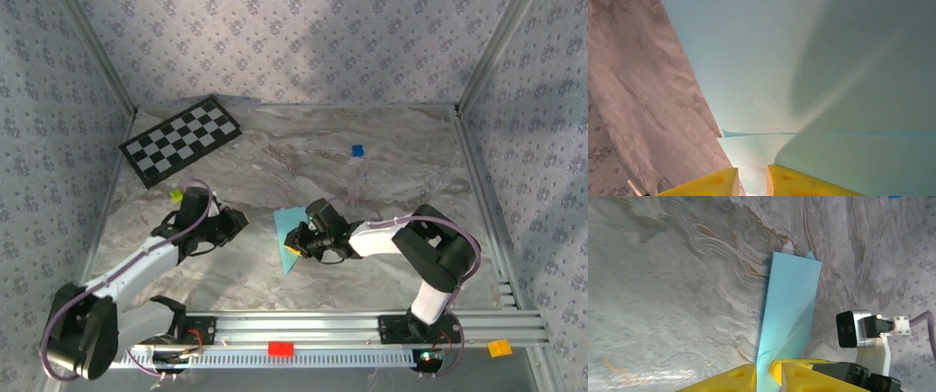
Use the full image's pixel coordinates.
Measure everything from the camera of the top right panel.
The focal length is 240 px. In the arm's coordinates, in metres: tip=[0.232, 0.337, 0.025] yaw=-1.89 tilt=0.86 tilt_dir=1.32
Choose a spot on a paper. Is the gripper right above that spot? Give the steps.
Paper: pixel (799, 31)
Where the gripper would land: (767, 168)
Error right in the image ≈ 0.010 m
Error up in the image ≈ 0.058 m
Image right, in the arm's axes = (cos(yaw), sin(yaw)) = (cos(-1.89), sin(-1.89)) = (-0.314, -0.949)
Image up, in the arm's axes = (-sin(yaw), cos(yaw)) = (0.949, -0.314)
Move = error right × image right + error up × image up = 0.010 × (-0.314, -0.949) + 0.058 × (0.949, -0.314) = (0.052, -0.028) m
New position = tip + move = (0.232, 0.337) + (0.052, -0.028) = (0.284, 0.309) m
Length of the move = √(0.052² + (-0.028)²) = 0.059 m
Lined up (within 0.02 m)? 0.059 ≥ 0.02, so no
